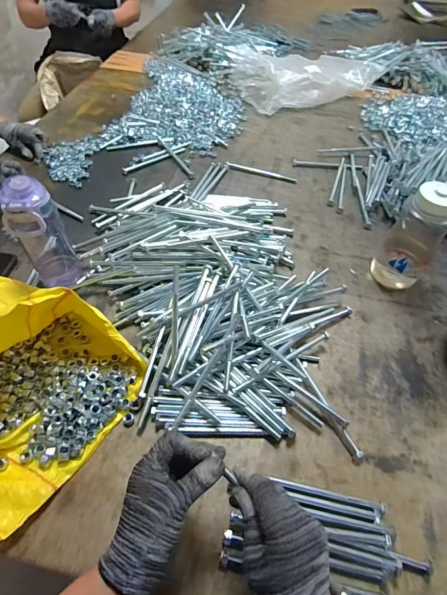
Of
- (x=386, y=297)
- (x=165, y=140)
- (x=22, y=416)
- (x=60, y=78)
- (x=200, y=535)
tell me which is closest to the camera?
(x=200, y=535)

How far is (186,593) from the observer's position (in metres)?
0.412

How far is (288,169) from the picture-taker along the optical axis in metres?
0.936

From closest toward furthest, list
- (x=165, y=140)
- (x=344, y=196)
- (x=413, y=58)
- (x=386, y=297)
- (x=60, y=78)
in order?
(x=386, y=297) → (x=344, y=196) → (x=165, y=140) → (x=413, y=58) → (x=60, y=78)

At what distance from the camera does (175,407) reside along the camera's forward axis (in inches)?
20.60

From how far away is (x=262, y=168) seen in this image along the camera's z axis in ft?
3.101

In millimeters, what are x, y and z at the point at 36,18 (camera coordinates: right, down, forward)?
(-746, -1114, 1373)

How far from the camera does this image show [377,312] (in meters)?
0.655

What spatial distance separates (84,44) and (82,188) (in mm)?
1172

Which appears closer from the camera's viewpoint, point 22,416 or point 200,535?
point 200,535

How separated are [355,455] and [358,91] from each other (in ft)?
3.913

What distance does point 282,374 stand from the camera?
55.6 cm

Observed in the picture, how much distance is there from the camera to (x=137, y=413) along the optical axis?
52.8 cm

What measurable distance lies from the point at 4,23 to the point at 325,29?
1.680 meters

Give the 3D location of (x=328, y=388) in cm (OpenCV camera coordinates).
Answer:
(16.8, 14.5, 56.2)

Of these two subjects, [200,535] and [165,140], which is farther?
[165,140]

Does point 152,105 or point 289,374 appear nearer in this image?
point 289,374

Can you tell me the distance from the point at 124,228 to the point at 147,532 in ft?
1.766

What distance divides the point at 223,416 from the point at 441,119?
1.053 m

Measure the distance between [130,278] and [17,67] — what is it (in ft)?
6.949

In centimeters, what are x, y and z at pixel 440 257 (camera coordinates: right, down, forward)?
(47.1, -8.8, 76.0)

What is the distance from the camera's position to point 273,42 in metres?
1.446

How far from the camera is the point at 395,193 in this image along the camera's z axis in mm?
816
